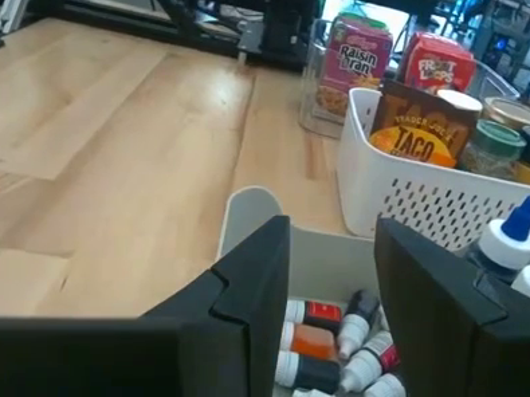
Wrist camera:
The three-part move needed to put the fingertips on the tiny bottle at column 502, row 250 is ten centimetres right, seven centimetres down and eleven centimetres forward.
